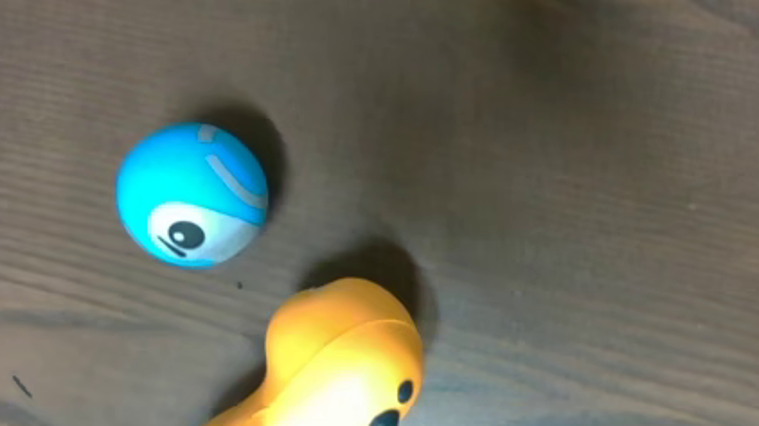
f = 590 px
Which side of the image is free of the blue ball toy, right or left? right
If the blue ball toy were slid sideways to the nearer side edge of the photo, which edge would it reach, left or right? left
